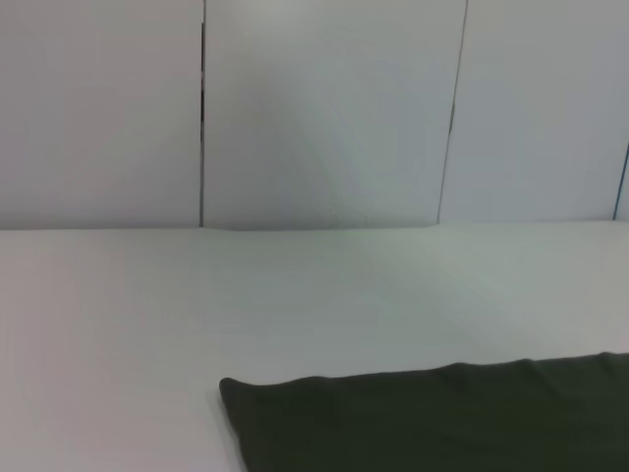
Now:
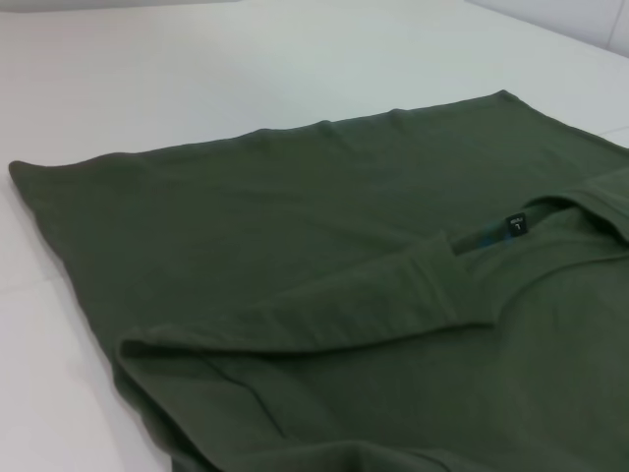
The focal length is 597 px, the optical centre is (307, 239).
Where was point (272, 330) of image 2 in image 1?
out of view
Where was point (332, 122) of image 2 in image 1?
[534, 361]
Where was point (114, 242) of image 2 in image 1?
out of view
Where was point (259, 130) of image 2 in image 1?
[456, 364]
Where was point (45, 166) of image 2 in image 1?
[252, 385]
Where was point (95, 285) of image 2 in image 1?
out of view
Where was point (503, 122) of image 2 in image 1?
out of view
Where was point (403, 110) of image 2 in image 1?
[613, 354]
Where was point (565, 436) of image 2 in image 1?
out of view
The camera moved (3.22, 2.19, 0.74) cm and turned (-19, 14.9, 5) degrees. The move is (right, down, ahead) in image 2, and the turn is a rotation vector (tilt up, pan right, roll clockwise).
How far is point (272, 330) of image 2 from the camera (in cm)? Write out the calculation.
In image 1: out of view, so can't triangulate
Depth by eye ≈ 33.0 cm
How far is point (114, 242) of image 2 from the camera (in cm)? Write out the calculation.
In image 1: out of view, so can't triangulate
Depth by eye ≈ 38.6 cm
